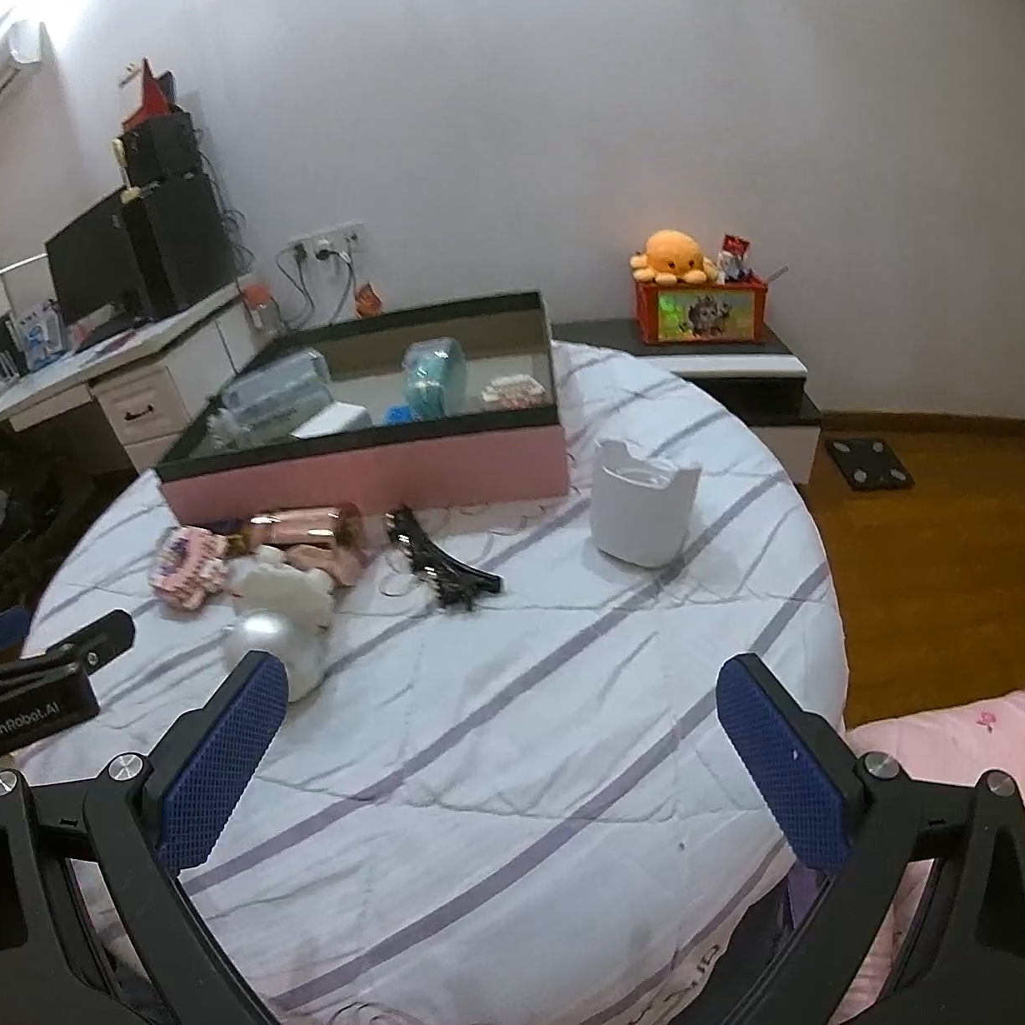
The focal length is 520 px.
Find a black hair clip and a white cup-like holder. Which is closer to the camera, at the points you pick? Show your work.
Black hair clip: at (438, 563), depth ≈ 25.6 cm
White cup-like holder: at (642, 509), depth ≈ 22.8 cm
Depths: 22.8 < 25.6
Closer to the camera: white cup-like holder
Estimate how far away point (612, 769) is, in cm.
16.8
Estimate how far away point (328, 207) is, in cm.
122.0
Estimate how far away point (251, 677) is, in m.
0.093
